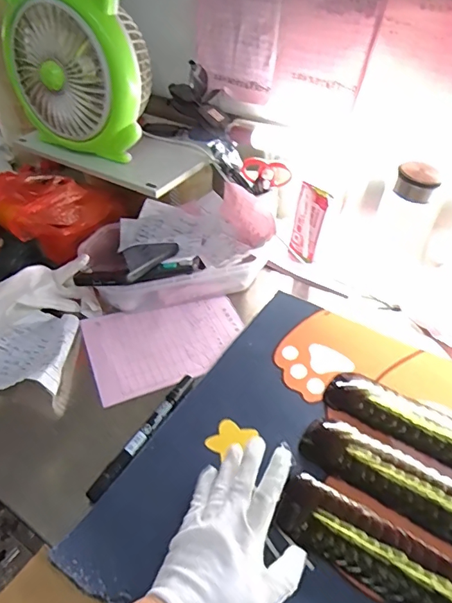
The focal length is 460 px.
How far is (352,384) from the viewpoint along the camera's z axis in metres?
0.59

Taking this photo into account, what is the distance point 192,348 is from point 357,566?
30.1 cm

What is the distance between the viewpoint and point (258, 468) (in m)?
0.45

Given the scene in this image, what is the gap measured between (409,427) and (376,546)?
0.453 ft

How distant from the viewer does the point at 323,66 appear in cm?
61.2

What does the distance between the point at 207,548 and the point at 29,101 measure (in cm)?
63.7

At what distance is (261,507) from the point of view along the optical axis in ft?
1.34

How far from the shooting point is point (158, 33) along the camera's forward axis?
924 millimetres

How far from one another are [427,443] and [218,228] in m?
0.42

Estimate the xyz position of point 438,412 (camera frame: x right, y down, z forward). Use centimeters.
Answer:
(23.6, 12.3, 52.8)

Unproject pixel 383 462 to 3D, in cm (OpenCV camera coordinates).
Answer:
(15.6, 15.9, 47.1)

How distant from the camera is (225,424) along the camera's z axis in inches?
20.67

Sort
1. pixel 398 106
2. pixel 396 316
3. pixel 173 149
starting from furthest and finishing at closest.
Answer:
pixel 173 149 > pixel 396 316 > pixel 398 106

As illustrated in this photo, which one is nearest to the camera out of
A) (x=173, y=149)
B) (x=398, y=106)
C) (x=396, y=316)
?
(x=398, y=106)

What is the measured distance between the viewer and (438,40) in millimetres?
529

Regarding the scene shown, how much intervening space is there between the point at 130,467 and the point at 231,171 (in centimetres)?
42.9

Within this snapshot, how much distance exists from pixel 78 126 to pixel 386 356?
51.8cm

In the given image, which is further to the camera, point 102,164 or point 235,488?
point 102,164

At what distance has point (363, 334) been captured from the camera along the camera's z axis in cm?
62.3

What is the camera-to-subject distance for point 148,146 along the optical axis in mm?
725

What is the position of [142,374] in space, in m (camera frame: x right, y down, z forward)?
(-0.102, 0.089, 0.576)

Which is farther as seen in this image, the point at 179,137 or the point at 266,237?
the point at 179,137
